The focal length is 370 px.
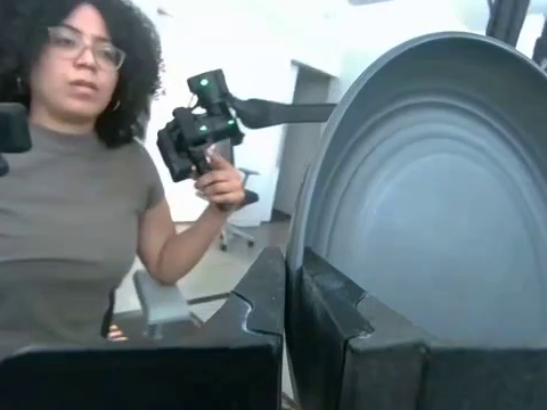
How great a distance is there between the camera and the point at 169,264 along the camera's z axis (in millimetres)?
728

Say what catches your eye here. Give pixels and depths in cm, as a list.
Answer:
- person (51, 195): 54.7 cm

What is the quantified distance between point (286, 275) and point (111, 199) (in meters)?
0.590

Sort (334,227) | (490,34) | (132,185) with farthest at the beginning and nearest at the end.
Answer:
(132,185)
(490,34)
(334,227)

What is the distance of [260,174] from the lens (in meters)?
4.070

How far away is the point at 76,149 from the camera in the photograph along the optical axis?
57.1 centimetres

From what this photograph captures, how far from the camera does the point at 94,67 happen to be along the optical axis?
20.67 inches

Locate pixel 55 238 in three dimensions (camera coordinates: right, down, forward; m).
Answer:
(-0.329, 0.051, 0.549)

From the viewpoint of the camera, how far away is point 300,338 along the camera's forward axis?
90 millimetres

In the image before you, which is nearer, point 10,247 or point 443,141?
point 443,141

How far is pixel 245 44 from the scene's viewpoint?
3.641 m

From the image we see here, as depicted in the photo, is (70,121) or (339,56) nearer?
(70,121)

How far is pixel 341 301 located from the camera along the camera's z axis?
73mm

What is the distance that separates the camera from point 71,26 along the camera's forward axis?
1.634 ft

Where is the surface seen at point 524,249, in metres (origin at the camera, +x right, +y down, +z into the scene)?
(0.112, 0.020, 0.166)

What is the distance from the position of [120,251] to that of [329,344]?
2.045 feet

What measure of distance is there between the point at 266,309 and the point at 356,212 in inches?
3.13

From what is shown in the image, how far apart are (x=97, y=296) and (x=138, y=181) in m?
0.212
